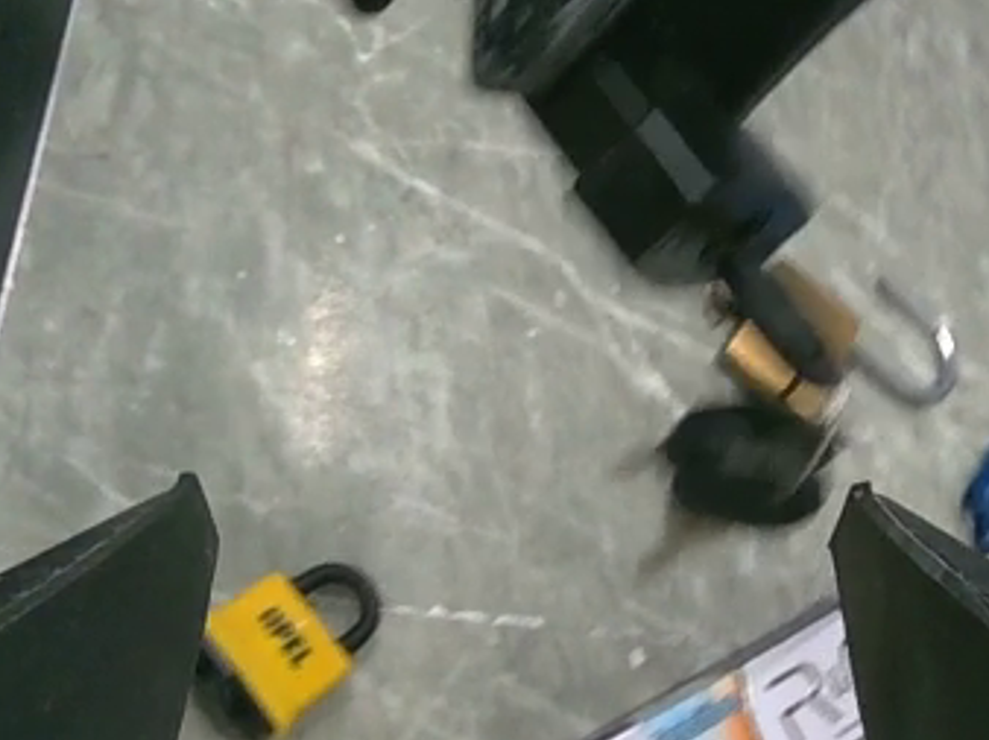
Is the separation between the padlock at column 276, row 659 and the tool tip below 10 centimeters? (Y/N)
N.
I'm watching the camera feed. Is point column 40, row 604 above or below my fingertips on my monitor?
Below.
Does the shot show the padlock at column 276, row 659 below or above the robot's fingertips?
Below.
